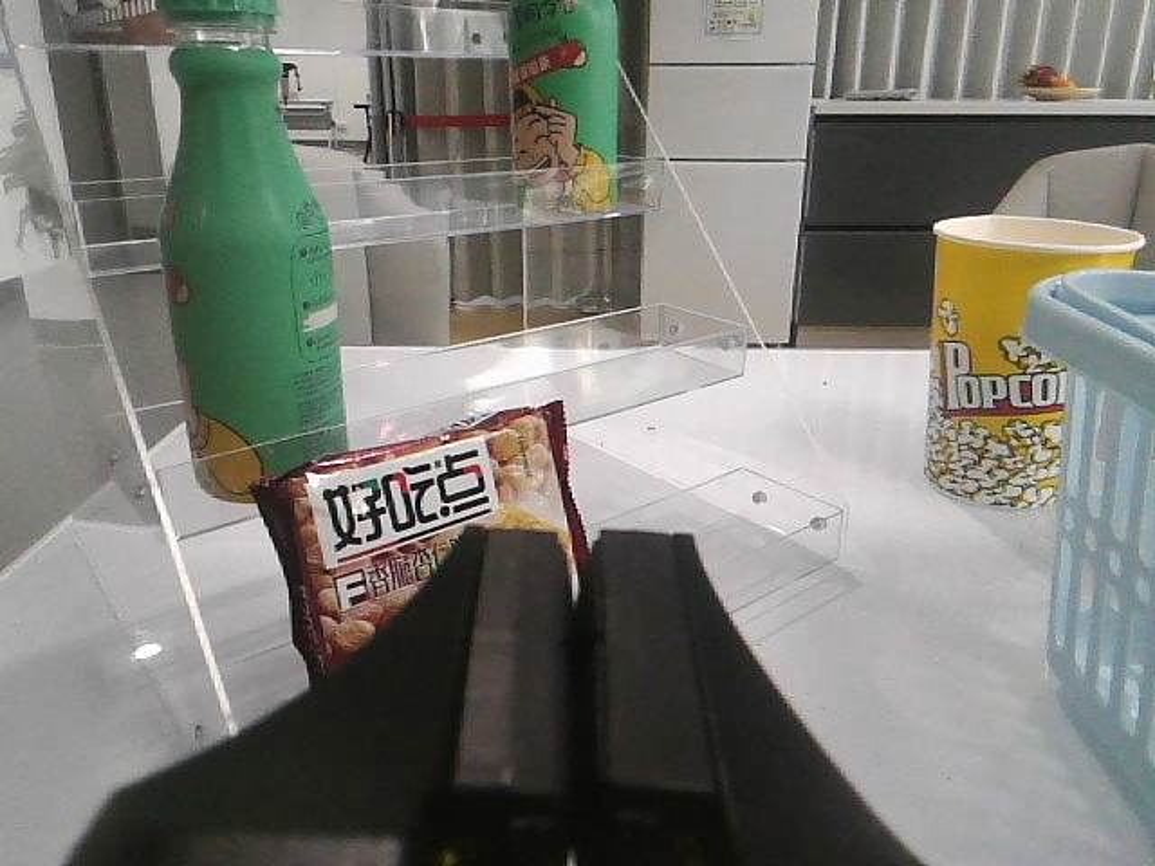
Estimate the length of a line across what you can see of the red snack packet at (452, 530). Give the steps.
Physical size ~ 13.1 cm
Edges: (285, 577), (571, 498)
Size in pixels = sqrt((571 - 285)**2 + (577 - 498)**2) = 297 px
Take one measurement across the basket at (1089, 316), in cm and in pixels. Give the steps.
Physical size ~ 20.1 cm
Edges: (1089, 271), (1089, 744)
Size in pixels = 744 - 271 = 473 px
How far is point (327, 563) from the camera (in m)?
0.340
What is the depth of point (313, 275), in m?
0.359
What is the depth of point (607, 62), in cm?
51.4
